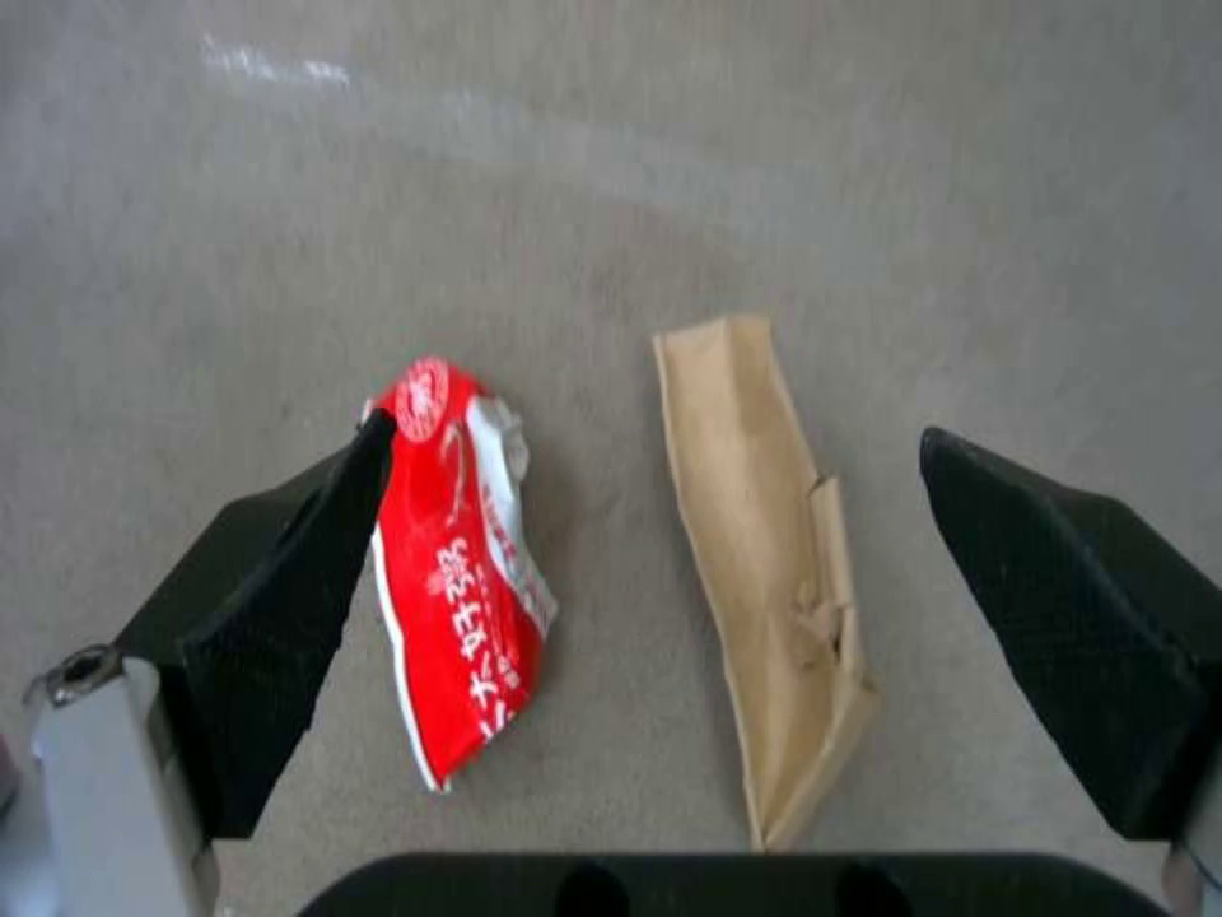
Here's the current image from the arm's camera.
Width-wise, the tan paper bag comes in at 2.7 inches.
